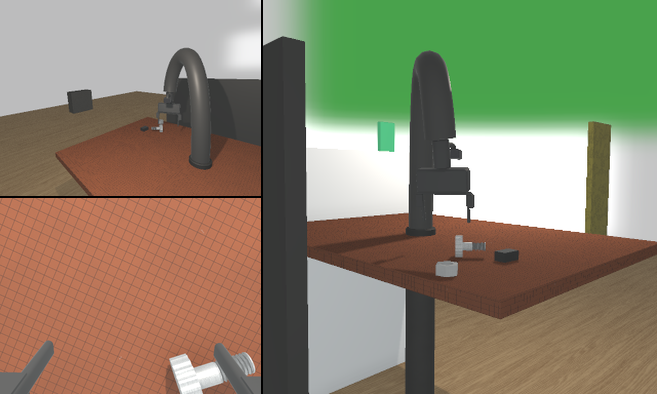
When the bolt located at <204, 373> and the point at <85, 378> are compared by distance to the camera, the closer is the bolt located at <204, 373>.
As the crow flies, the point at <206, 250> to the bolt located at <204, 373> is 11 cm.
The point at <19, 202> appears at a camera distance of 21 cm.
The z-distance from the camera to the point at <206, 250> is 22 cm.
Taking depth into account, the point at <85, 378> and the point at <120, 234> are 15 cm apart.
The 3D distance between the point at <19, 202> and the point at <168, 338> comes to 19 cm.
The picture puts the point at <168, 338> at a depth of 23 cm.
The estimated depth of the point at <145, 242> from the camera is 22 cm.
